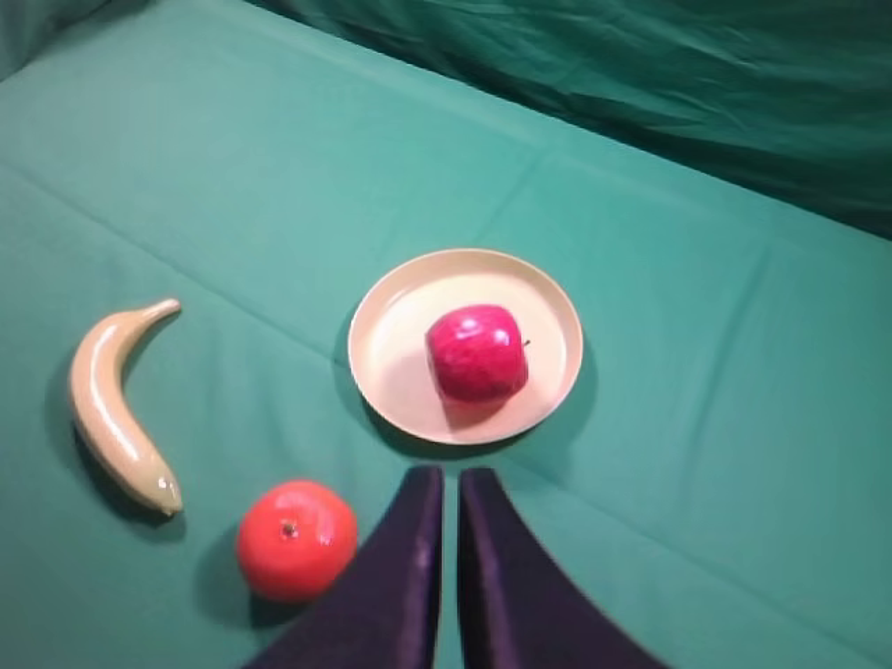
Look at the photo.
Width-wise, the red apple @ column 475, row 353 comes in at 0.067m.
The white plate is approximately 0.183m in width.
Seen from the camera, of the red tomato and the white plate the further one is the white plate.
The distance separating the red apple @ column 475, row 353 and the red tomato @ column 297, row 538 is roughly 0.164m.
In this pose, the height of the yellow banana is 0.039m.
